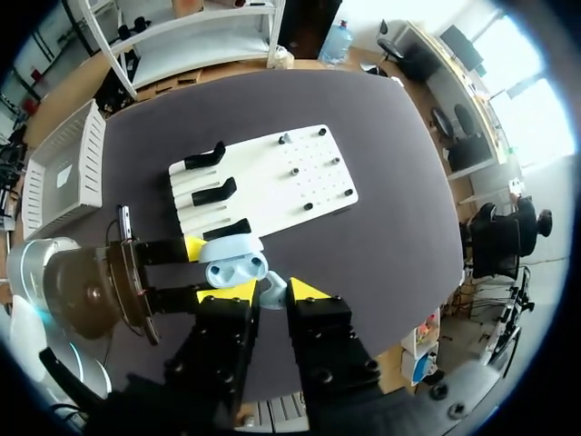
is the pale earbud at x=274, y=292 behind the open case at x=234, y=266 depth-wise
no

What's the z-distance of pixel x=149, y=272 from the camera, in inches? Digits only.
10.0

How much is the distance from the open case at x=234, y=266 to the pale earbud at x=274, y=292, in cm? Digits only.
5.3

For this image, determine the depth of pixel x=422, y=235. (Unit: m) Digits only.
0.346

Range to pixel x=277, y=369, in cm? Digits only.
25.8

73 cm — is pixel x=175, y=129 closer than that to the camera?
yes

